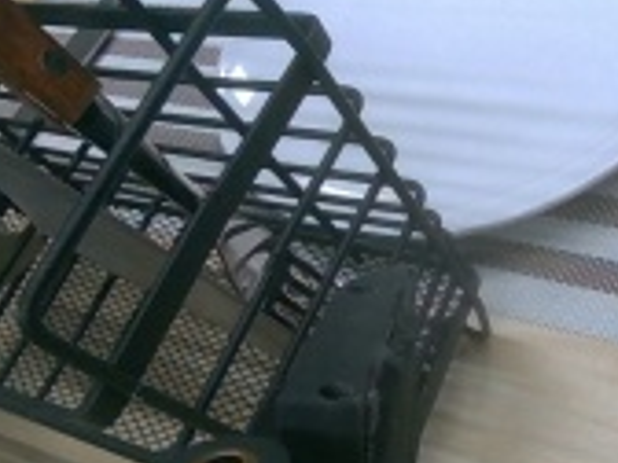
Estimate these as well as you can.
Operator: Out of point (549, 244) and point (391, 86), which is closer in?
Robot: Point (549, 244)
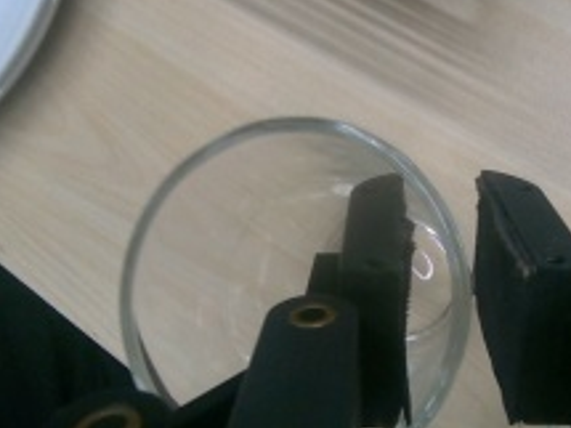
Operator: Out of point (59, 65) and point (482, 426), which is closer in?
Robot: Point (482, 426)
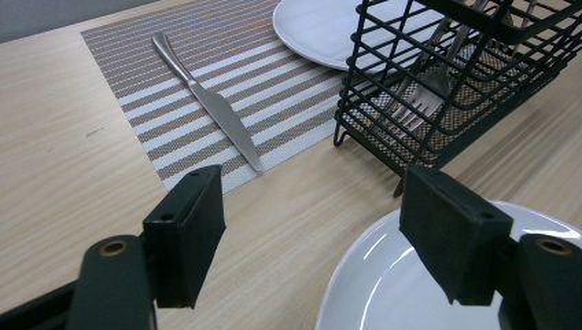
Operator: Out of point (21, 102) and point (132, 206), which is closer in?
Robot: Point (132, 206)
